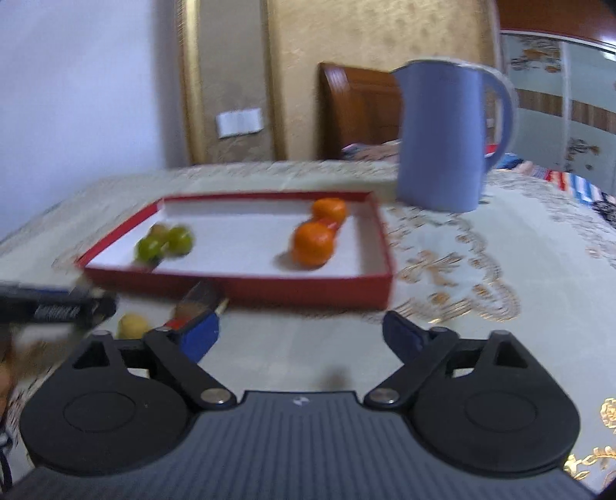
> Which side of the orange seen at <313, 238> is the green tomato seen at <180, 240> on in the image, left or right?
left
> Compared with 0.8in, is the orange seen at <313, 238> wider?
yes
